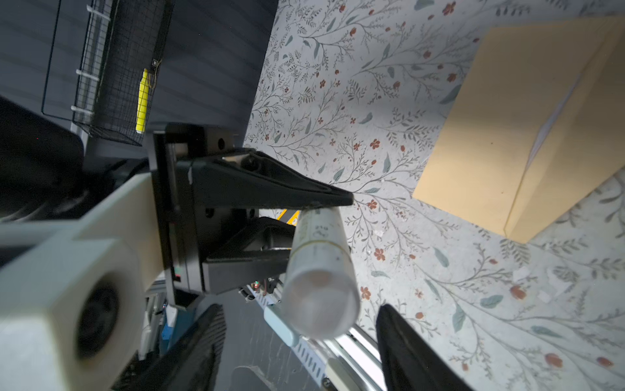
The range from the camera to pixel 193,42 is 0.613 m.
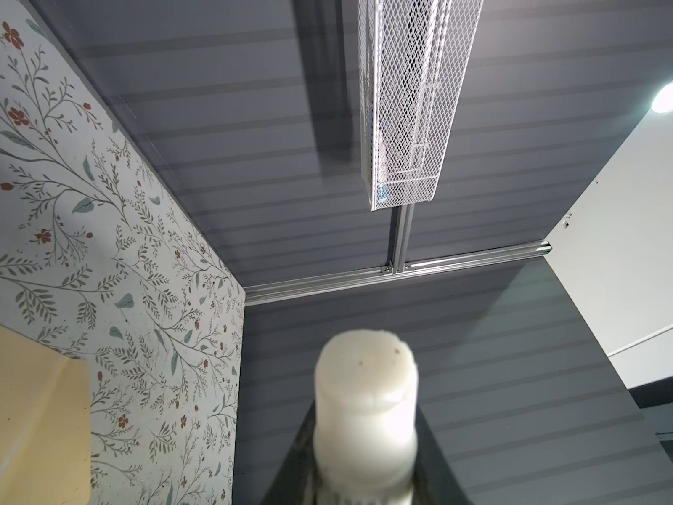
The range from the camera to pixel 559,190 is 0.660 m.
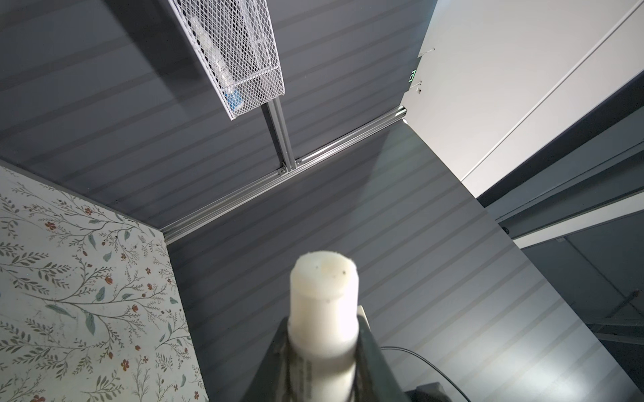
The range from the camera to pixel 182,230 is 0.733 m.
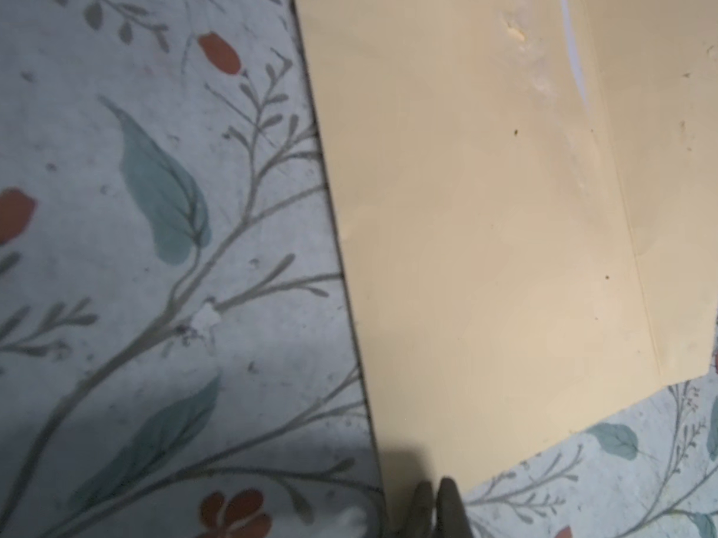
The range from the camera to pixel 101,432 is 0.081 m.
